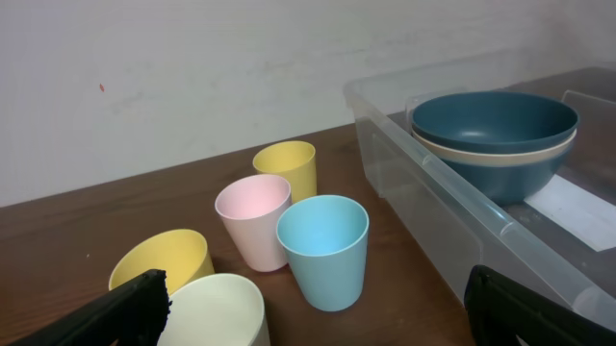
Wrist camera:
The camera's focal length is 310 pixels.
To lose sight of the dark blue bowl located at [488, 121] as quickly as possible by panning, which way should the camera go, right or left?
Left
Is the horizontal gap from the dark blue bowl located at [488, 121] to the right edge bigger than half the image width?
No
